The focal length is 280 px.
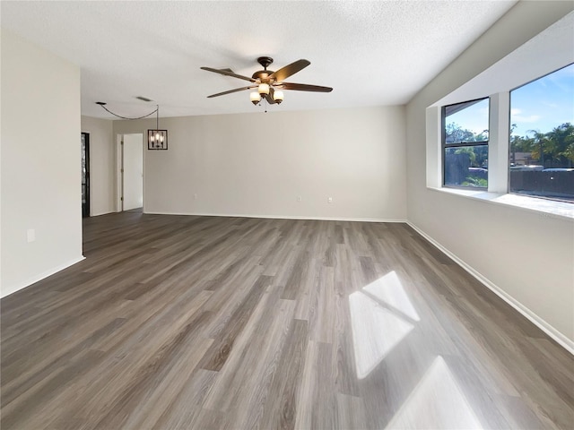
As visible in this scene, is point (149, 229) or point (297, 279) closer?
point (297, 279)

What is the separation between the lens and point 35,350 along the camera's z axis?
176cm

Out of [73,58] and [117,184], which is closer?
[73,58]

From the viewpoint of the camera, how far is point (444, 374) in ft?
5.05

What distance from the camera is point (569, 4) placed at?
1.74 m

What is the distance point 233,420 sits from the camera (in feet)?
4.13

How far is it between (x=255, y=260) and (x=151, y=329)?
173 cm

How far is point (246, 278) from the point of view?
3008 mm

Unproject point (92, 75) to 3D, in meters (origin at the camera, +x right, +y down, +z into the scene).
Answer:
(-2.79, -2.00, 4.01)

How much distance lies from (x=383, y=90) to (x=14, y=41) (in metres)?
4.89

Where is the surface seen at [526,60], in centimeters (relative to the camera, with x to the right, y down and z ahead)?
(208, -135, 243)

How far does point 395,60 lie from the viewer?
3.49 metres

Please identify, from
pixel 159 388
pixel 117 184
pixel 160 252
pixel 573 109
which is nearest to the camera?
pixel 159 388

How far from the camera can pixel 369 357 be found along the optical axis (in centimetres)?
170

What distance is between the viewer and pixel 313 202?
667cm

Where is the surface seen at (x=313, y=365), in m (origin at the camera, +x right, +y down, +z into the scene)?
(0.15, 0.88, 1.62)

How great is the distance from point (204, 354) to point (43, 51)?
366 centimetres

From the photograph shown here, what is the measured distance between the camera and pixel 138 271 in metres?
3.19

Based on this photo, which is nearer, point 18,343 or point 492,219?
point 18,343

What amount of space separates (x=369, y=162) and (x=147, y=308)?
536 cm

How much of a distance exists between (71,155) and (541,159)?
16.9 feet

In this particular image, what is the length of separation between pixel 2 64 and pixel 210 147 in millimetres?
4585

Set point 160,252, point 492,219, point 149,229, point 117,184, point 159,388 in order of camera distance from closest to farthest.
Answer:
point 159,388 → point 492,219 → point 160,252 → point 149,229 → point 117,184
